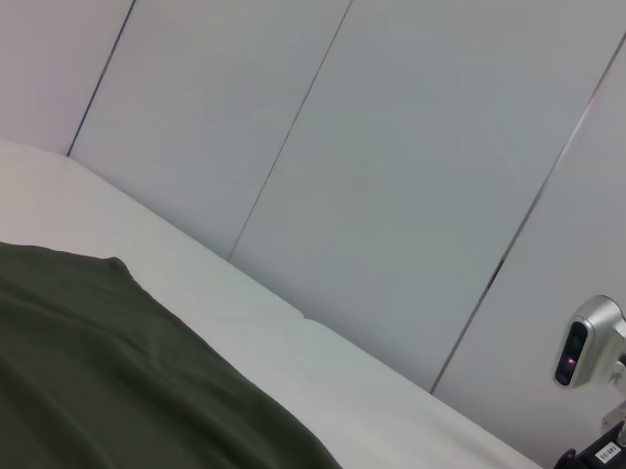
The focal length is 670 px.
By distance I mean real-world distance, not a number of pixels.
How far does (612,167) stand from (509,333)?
24.4cm

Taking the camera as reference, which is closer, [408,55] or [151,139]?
[408,55]

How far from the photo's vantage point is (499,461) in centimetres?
76.3

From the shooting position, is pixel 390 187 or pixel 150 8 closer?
pixel 390 187

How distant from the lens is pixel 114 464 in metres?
0.399

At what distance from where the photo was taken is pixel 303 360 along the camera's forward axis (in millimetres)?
775

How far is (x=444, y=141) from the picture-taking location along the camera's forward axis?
0.932 meters

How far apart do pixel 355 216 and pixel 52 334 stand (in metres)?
0.543

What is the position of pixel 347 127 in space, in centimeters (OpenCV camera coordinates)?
(5.1, -16.0, 99.6)

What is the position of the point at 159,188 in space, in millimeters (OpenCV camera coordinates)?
(-258, -77, 1129)

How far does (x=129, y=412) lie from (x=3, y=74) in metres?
0.754

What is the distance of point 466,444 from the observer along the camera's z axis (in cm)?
77.0

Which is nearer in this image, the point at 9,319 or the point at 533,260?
the point at 9,319

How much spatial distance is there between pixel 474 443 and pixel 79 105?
837mm

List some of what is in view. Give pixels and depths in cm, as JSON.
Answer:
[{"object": "shirt", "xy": [78, 386], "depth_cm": 46.7}]

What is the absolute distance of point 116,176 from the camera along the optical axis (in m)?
1.160

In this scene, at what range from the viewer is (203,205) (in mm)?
1096

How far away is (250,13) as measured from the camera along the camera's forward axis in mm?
1067
